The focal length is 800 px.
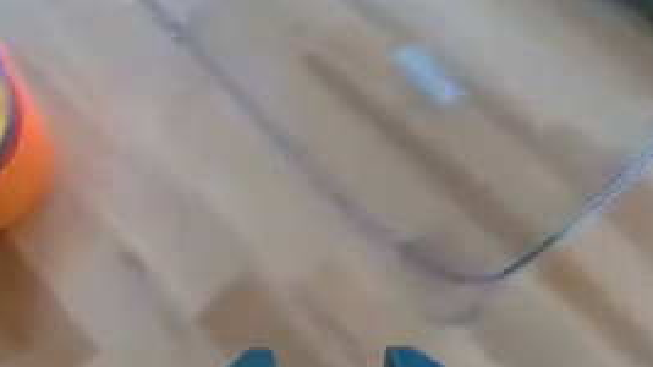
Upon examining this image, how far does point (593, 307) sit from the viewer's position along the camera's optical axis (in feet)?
1.24

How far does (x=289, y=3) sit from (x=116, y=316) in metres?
0.20

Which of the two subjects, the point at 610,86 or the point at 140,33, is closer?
the point at 610,86

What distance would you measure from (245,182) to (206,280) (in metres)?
0.06

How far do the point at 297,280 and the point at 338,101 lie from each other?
10.1cm

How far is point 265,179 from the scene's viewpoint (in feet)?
1.35

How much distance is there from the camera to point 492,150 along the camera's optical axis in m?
0.41

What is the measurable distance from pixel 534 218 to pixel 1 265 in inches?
10.66

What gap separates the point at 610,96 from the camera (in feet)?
1.38

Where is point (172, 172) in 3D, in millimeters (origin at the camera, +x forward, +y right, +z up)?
(416, -82, 5)

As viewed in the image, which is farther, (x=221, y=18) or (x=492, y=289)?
(x=221, y=18)

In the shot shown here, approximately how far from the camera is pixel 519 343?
0.37 m

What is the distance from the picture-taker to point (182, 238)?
0.40m

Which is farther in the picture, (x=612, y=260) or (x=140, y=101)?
(x=140, y=101)

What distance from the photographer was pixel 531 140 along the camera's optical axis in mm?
413

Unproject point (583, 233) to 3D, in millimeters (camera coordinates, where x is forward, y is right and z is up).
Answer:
(391, 122, -25)

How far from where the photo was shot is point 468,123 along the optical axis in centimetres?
41.8
